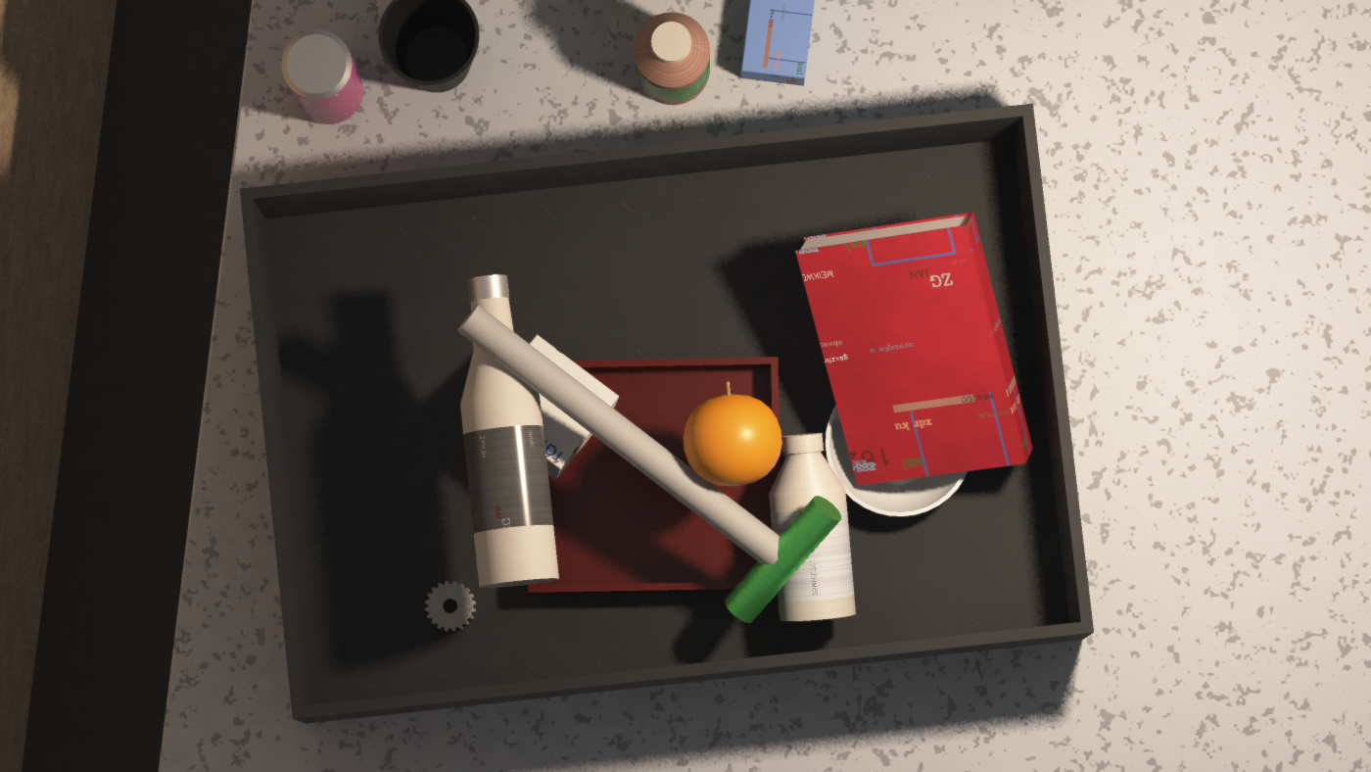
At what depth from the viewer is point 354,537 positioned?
3902mm

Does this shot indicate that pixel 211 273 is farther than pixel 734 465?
Yes

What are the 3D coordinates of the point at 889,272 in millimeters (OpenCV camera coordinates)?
(153, -85, 3792)

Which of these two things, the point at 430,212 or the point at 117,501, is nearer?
the point at 430,212

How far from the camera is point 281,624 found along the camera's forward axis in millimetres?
3899

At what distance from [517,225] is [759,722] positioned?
0.427 meters

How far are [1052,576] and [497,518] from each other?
0.442 m

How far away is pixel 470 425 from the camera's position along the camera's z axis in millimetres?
3785

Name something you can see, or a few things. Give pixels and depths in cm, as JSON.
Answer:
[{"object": "hammer", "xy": [665, 469], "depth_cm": 378.7}, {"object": "can", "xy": [322, 76], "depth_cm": 380.4}]

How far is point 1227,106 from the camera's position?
3.932 metres

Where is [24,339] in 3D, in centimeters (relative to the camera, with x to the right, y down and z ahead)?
(-56.0, -3.9, 430.1)

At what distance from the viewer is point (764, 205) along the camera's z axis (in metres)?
3.924

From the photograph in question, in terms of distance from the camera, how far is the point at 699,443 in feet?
12.362

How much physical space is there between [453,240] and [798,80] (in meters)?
0.294

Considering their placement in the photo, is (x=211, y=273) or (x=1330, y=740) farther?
(x=211, y=273)

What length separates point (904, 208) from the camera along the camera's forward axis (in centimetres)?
392.3

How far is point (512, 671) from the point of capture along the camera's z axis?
3891 millimetres

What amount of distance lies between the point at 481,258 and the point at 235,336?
0.654 feet
